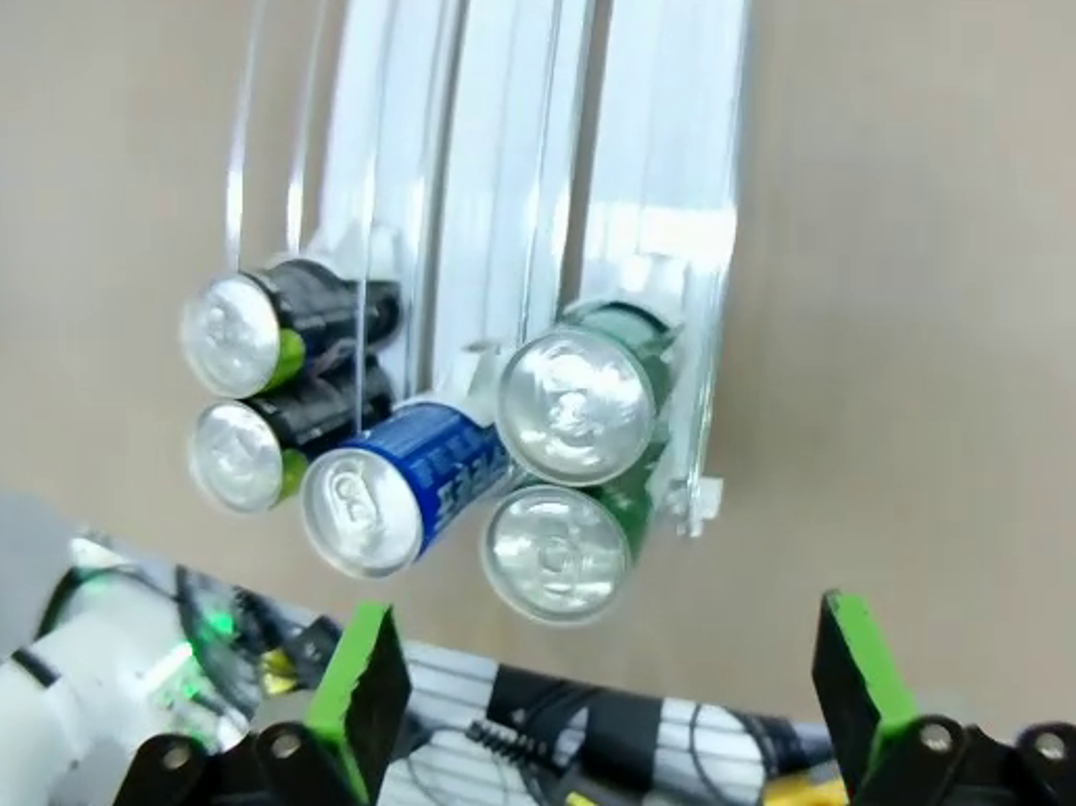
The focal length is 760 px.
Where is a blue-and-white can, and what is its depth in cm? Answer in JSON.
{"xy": [387, 491], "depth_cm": 25.7}
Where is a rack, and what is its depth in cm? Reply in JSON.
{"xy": [523, 166], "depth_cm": 36.5}
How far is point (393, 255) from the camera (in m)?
0.38
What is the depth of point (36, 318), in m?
0.46
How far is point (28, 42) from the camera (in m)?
0.42
